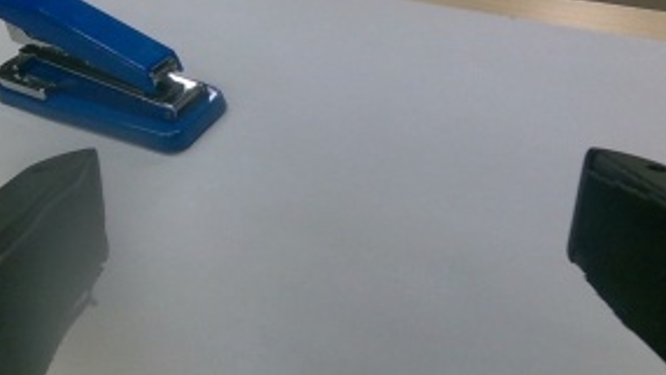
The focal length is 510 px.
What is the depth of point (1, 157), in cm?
24.9
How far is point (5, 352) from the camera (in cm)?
6.1
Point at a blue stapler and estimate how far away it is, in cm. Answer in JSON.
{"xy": [89, 75], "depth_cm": 26.4}
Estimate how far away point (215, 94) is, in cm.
26.6
